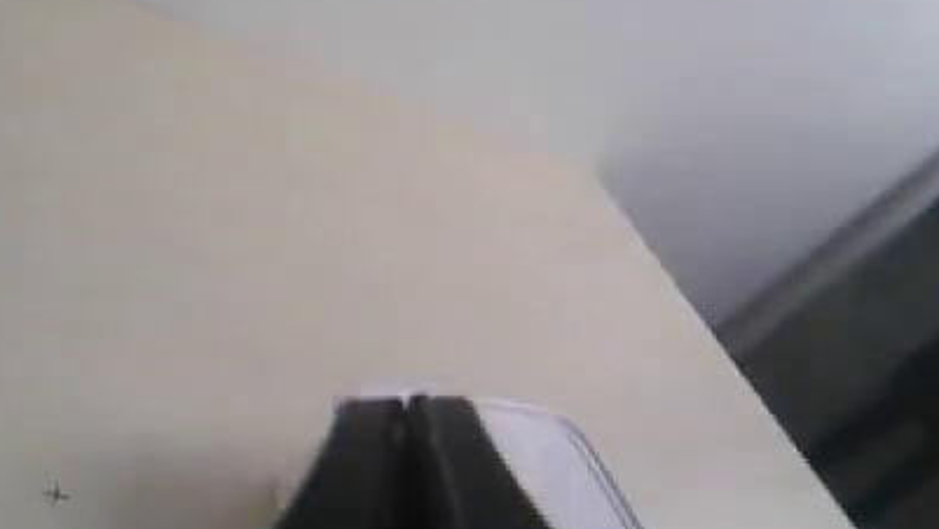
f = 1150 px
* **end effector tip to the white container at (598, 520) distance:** 42.5 centimetres
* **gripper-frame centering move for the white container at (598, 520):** right by 9.0 centimetres, down by 25.4 centimetres
